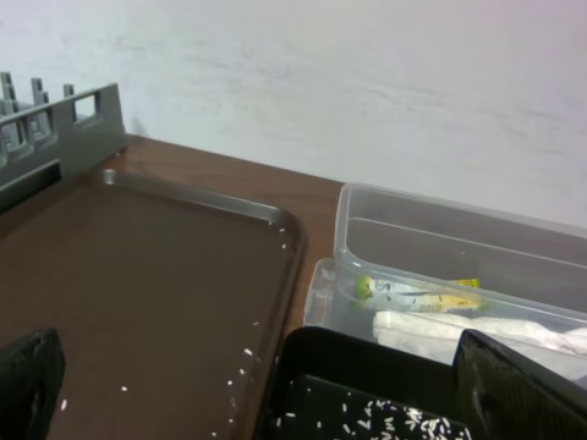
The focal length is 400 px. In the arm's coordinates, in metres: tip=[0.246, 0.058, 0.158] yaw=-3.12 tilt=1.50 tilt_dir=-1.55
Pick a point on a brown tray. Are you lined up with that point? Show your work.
Brown tray: pixel (143, 263)
Spot straight below the gripper: below the picture
Gap right in the picture ≈ -0.096 m
Gap up in the picture ≈ 0.247 m
Picture right, in the arm's axes = (cos(yaw), sin(yaw)) = (cos(-3.12), sin(-3.12)) = (-1.000, -0.022)
Picture up, in the arm's axes = (-sin(yaw), cos(yaw)) = (0.022, -1.000)
Move = gap right · picture right + gap up · picture up = -0.096 · (-1.000, -0.022) + 0.247 · (0.022, -1.000) = (0.101, -0.245) m
Target = tip + move = (0.246, 0.058) + (0.101, -0.245) = (0.347, -0.187) m
Distance to move = √(0.101² + (-0.245)²) = 0.265 m
Lined up (within 0.02 m)? 0.265 ≥ 0.02, so no
